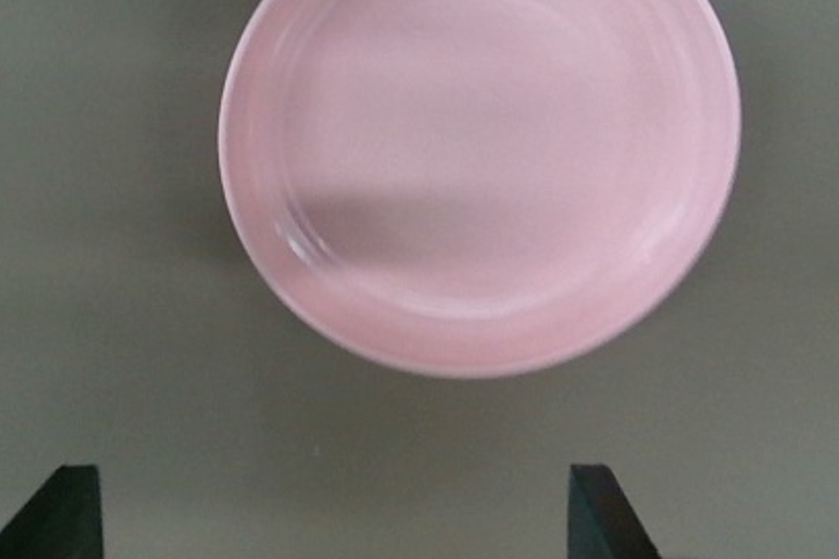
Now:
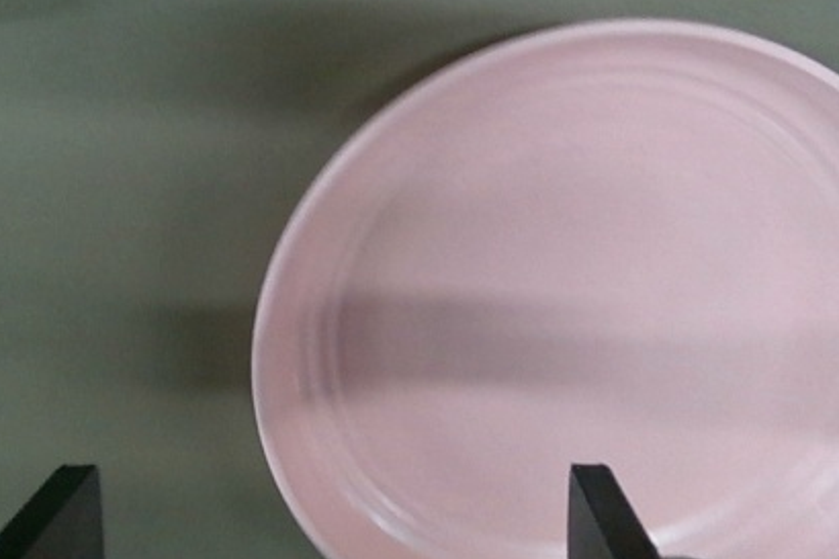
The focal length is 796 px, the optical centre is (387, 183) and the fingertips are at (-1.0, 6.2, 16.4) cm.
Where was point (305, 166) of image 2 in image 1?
[251, 18]
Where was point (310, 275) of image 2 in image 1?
[255, 102]
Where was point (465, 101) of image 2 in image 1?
out of view
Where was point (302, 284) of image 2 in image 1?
[250, 108]
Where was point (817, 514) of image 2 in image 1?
[648, 264]
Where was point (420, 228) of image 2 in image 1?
[337, 60]
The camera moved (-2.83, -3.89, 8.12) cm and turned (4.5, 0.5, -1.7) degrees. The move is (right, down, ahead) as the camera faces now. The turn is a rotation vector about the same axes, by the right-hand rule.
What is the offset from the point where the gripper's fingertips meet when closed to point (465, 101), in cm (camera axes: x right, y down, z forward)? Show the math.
In image 1: out of view, so can't triangulate
Depth ~ 19.6 cm
Right of the camera = (x - centre x) * depth / focal length = (465 - 387) * 19.6 / 796 = 1.9 cm
Down from the camera = (y - centre y) * depth / focal length = (101 - 183) * 19.6 / 796 = -2.0 cm
From the fingertips = (right, down, depth) - fingertips = (1.9, -2.0, 19.6) - (-1.0, 6.2, 16.4) = (2.9, -8.2, 3.2) cm
Between the fingers? no
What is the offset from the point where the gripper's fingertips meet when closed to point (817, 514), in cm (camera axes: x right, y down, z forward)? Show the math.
In image 1: (648, 264)
Lens distortion: small
Without the rotation = (648, 264) rotated by (-4.5, -0.5, 1.7) degrees = (640, 335)
Parallax in y = 335 - 514 = -179 px
Pixels from centre = 335 - 183 = 152 px
Depth = (focal length * move down - pixels from centre * move ahead) / parallax = (796 * (-3.89) - 152 * 8.12) / (-179) = (-3096.44 - 1234.24) / (-179) = -4330.68 / (-179) = 24.2 cm
Right of the camera ~ 13.3 cm
Down from the camera ~ 10.2 cm
From the fingertips = (right, down, depth) - fingertips = (13.3, 10.2, 24.2) - (-1.0, 6.2, 16.4) = (14.3, 4.0, 7.8) cm
Between the fingers? no
